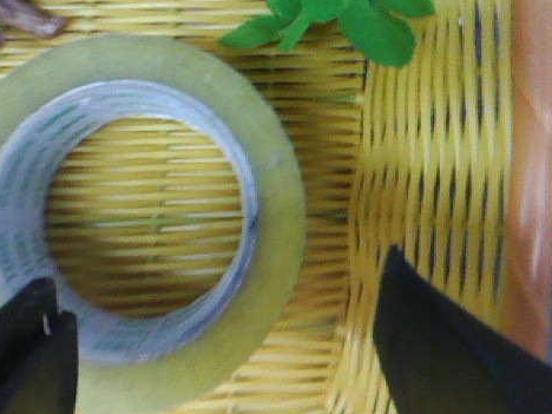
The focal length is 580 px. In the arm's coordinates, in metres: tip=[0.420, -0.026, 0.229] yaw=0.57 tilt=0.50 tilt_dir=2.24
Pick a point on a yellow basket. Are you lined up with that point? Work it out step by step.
Yellow basket: pixel (531, 123)
Spot straight below the gripper: (234, 290)
Offset right in the picture: about 0.085 m
Offset up in the picture: about 0.045 m
Picture right, in the arm's axes = (cos(yaw), sin(yaw)) = (cos(0.57), sin(0.57)) = (0.842, 0.540)
Picture up, in the arm's axes = (-sin(yaw), cos(yaw)) = (-0.540, 0.842)
Move = offset right * picture right + offset up * picture up = 0.085 * (0.842, 0.540) + 0.045 * (-0.540, 0.842) = (0.047, 0.084) m
New position = tip + move = (0.420, -0.026) + (0.047, 0.084) = (0.467, 0.058) m
Length of the move = sqrt(0.047^2 + 0.084^2) = 0.096 m
Lined up (within 0.02 m)? 0.096 >= 0.02, so no
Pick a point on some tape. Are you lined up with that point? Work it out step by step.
Tape: pixel (280, 205)
Spot straight below the gripper: (234, 290)
Offset right in the picture: about 0.015 m
Offset up in the picture: about 0.025 m
Picture right, in the arm's axes = (cos(yaw), sin(yaw)) = (cos(0.57), sin(0.57)) = (0.842, 0.540)
Picture up, in the arm's axes = (-sin(yaw), cos(yaw)) = (-0.540, 0.842)
Move = offset right * picture right + offset up * picture up = 0.015 * (0.842, 0.540) + 0.025 * (-0.540, 0.842) = (-0.001, 0.029) m
New position = tip + move = (0.420, -0.026) + (-0.001, 0.029) = (0.419, 0.003) m
Length of the move = sqrt((-0.001)^2 + 0.029^2) = 0.029 m
Lined up (within 0.02 m)? 0.029 >= 0.02, so no
